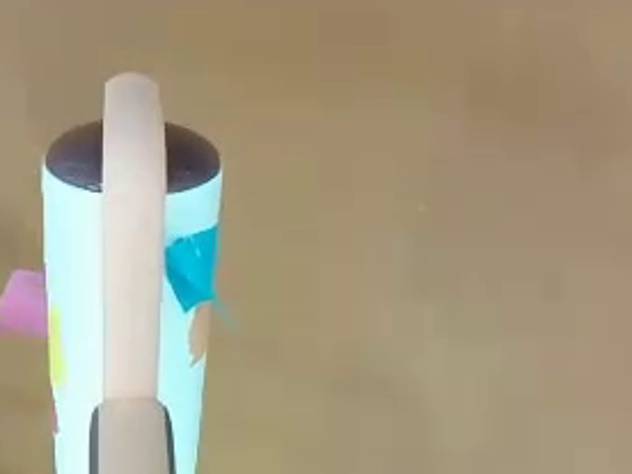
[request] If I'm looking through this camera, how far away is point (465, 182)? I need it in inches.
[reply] 14.6 inches
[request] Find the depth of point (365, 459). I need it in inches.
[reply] 16.5 inches
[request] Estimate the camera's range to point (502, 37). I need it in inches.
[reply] 13.7 inches
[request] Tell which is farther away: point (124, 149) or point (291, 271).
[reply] Point (291, 271)
